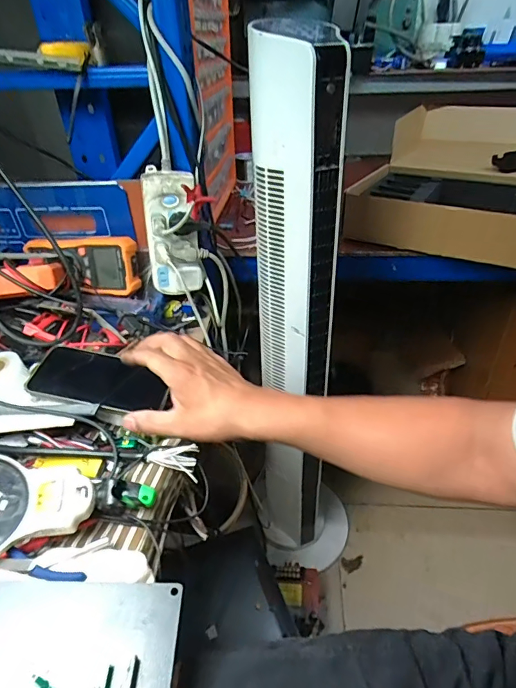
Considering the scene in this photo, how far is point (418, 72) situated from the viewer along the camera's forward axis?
1.009 m

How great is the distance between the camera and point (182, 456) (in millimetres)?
500

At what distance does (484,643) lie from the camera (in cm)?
39.5

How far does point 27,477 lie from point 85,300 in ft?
1.044

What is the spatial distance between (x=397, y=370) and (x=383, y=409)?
1131 mm

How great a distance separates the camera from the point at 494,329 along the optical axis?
3.942ft

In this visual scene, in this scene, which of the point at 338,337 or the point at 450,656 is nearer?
the point at 450,656

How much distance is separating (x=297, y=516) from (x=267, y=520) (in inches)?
2.82

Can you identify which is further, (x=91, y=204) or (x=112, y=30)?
(x=91, y=204)

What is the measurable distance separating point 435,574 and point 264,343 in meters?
0.712

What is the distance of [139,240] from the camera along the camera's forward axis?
689mm

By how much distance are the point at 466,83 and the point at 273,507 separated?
3.617 feet

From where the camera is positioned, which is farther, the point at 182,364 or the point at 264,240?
the point at 264,240

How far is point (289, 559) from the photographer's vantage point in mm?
1063

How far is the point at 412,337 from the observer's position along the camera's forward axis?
1388 mm

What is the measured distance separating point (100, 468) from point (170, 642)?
0.664 ft

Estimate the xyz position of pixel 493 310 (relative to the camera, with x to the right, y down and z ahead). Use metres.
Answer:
(0.627, -0.088, 1.172)

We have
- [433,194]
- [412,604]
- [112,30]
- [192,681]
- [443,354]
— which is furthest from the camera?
[443,354]

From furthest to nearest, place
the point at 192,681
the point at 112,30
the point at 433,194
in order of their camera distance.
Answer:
1. the point at 433,194
2. the point at 112,30
3. the point at 192,681

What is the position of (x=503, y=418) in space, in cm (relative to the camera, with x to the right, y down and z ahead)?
(21.1, 6.4, 38.0)

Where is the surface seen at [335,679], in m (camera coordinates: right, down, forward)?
(0.063, 0.273, 0.359)

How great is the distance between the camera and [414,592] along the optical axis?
3.307 feet

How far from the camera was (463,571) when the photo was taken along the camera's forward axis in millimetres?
1011
